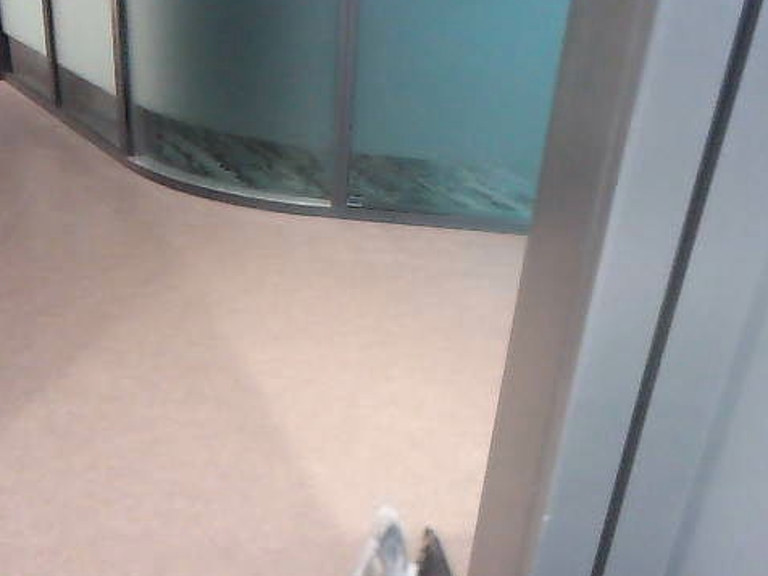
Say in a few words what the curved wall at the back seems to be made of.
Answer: Frosted glass panels, dark frames
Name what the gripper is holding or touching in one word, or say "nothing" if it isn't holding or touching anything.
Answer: Nothing
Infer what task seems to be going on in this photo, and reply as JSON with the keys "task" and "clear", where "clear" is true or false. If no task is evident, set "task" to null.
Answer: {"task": null, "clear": false}
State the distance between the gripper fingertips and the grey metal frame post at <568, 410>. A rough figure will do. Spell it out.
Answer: Fifteen centimetres
